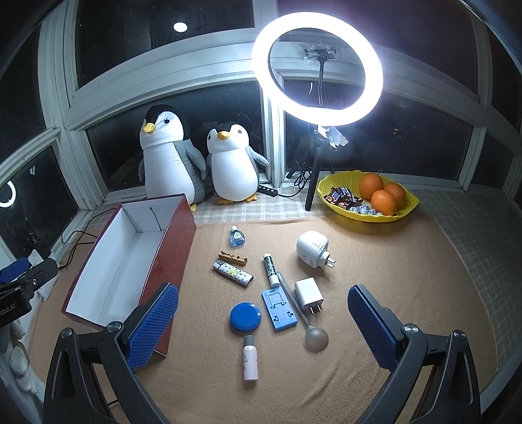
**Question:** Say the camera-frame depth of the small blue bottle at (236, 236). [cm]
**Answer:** It's 42.6 centimetres away.

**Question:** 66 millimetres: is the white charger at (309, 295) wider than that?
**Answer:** no

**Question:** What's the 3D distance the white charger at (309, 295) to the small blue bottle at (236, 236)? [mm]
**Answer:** About 198 millimetres, straight-line.

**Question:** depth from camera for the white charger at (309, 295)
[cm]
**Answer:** Maybe 30.8 centimetres.

